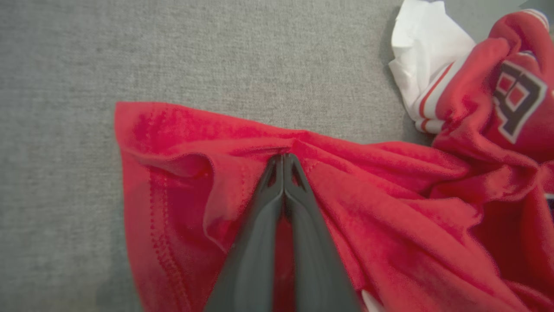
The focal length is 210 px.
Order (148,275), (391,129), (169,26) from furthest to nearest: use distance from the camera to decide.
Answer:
(391,129), (169,26), (148,275)

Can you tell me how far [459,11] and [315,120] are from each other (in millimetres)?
230

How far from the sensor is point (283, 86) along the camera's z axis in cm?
11.4

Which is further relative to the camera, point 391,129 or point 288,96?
point 391,129

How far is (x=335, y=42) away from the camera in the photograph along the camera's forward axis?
0.134 m

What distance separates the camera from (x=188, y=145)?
87 mm

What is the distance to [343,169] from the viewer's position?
0.345ft

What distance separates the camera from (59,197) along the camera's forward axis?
0.241 feet

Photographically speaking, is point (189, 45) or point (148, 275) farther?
point (189, 45)

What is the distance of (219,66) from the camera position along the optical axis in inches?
4.10

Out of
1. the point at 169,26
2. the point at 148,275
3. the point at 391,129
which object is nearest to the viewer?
the point at 148,275

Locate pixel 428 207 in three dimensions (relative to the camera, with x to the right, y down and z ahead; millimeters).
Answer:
(68, 27, 92)

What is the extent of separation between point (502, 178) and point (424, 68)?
0.078 meters

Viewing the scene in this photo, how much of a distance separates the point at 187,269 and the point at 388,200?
0.283 feet

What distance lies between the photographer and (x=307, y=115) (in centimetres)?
11.6

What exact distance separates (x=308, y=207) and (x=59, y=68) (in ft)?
0.371

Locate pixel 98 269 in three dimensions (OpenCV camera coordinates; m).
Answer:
(-0.066, 0.045, 0.074)

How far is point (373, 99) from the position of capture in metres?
0.134

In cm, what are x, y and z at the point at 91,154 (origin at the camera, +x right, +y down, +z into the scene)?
(-7.3, 0.3, 7.9)

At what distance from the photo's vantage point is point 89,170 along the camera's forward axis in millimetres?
78

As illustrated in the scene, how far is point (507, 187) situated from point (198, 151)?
0.139 m

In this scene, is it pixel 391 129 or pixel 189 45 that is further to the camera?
pixel 391 129
